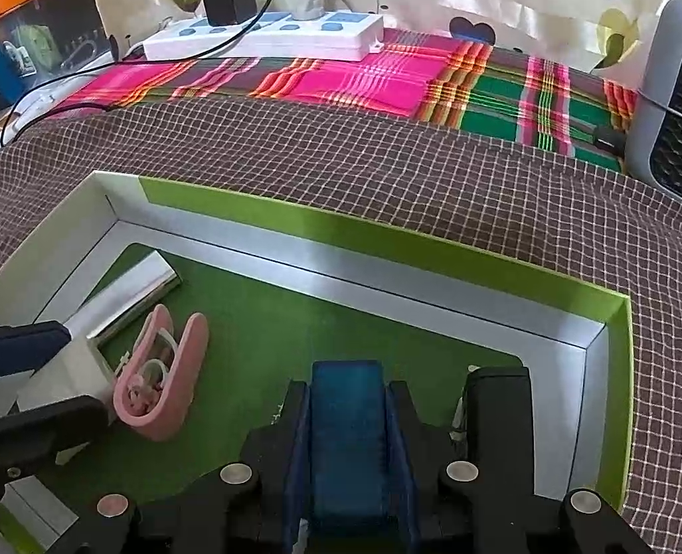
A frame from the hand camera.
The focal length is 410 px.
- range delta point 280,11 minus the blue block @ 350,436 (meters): 0.28
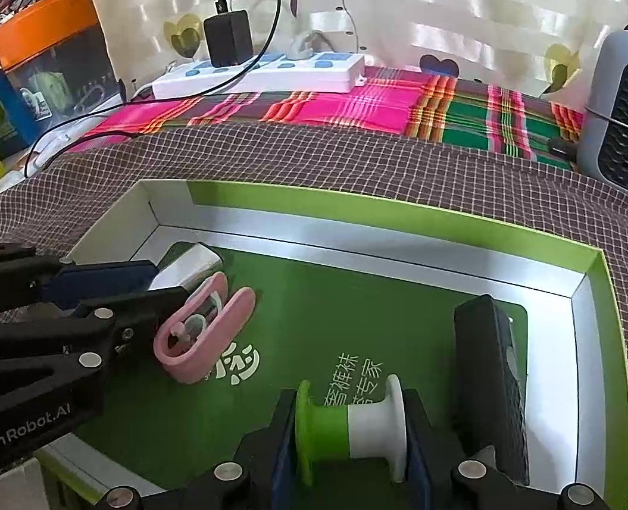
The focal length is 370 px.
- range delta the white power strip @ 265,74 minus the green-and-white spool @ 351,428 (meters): 0.26
